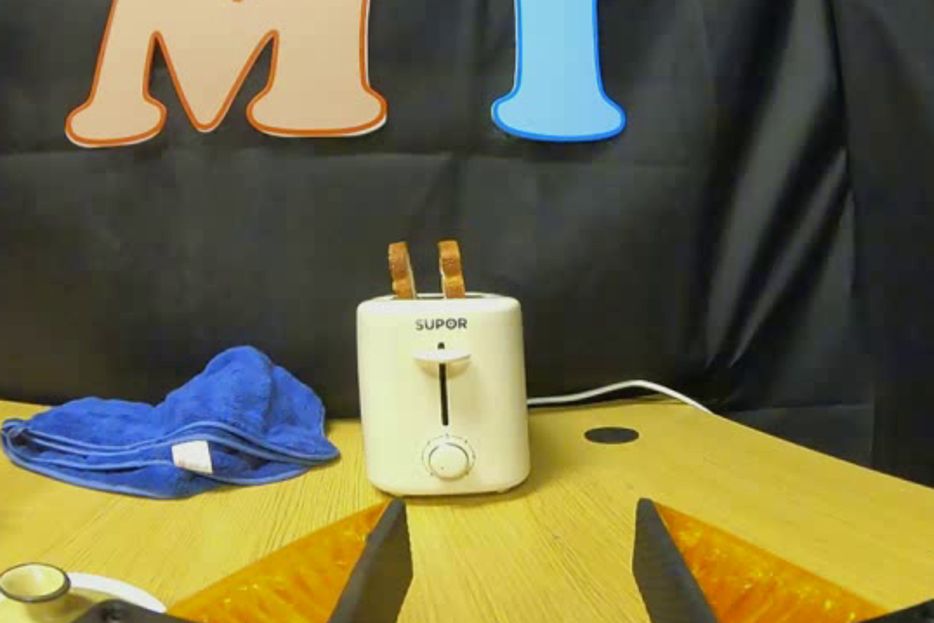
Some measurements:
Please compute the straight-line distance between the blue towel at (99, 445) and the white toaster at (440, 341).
Approx. 36 centimetres.

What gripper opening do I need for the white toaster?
Approx. 12 centimetres.

